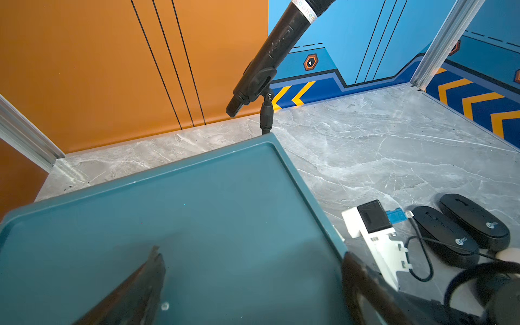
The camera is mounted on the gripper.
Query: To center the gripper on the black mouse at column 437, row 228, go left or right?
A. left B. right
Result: B. right
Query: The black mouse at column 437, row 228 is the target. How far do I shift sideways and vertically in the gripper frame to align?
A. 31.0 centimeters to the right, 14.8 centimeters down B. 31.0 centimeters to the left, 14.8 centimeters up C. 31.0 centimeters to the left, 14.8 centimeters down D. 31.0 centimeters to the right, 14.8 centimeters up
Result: A. 31.0 centimeters to the right, 14.8 centimeters down
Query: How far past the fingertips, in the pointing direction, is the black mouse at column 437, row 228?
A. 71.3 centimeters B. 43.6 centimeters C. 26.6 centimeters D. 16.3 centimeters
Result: D. 16.3 centimeters
